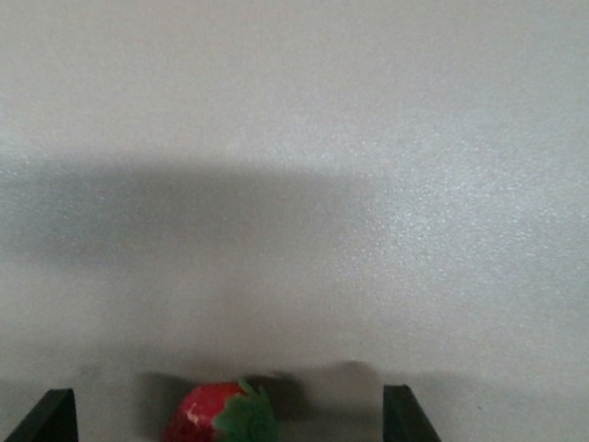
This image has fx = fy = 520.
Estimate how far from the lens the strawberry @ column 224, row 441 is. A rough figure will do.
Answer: 6 inches.
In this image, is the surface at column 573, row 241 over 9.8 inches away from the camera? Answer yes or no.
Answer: No.
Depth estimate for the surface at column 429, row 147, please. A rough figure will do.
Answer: 6 inches.
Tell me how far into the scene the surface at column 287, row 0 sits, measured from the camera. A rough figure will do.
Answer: 6 inches.
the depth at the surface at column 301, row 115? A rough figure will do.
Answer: 6 inches.
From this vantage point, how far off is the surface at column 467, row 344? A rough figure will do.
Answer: 7 inches.
